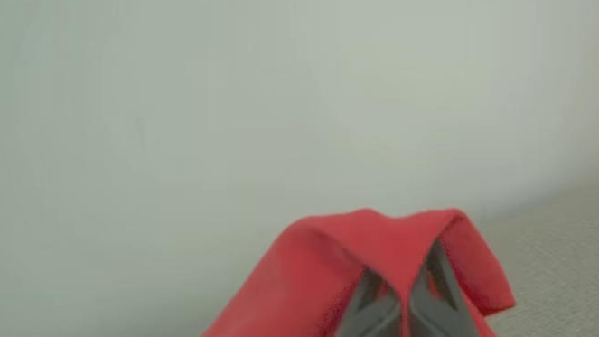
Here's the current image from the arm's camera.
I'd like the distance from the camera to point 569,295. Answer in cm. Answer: 31.4 cm
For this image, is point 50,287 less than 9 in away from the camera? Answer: no
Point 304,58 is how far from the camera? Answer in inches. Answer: 16.4 in
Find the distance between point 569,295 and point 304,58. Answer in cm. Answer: 30.6 cm
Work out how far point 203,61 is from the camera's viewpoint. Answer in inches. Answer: 15.8 in
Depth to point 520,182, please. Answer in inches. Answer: 21.5 in
